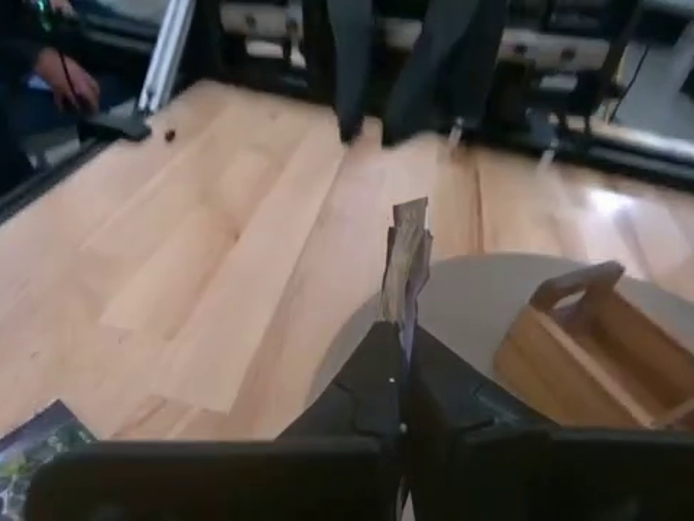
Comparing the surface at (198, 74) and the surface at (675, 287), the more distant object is the surface at (198, 74).
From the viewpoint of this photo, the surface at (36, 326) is 26 cm away.
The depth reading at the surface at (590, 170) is 54 cm.
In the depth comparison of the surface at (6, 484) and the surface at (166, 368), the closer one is the surface at (6, 484).
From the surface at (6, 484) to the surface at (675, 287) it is 46 cm.
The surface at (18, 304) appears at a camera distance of 27 cm.
